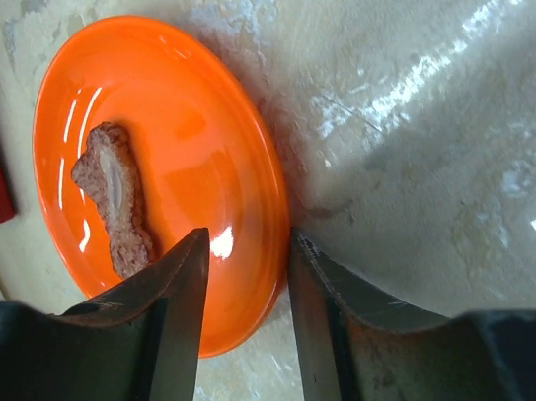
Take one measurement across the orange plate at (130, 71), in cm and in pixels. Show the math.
Real size ≈ 14.3 cm
Opposite edges: (91, 25), (230, 349)
Size in the image = √((230 − 91)² + (349 − 25)²) = 353 px
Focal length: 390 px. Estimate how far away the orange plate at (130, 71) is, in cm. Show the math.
Distance from the camera = focal length × real size ÷ size in the image = 390 × 14.3 ÷ 353 = 15.8 cm
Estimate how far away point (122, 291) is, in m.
0.086
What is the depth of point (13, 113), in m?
0.239
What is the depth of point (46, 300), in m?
0.272
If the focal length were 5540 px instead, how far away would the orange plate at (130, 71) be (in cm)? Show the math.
Distance from the camera = focal length × real size ÷ size in the image = 5540 × 14.3 ÷ 353 = 224.4 cm
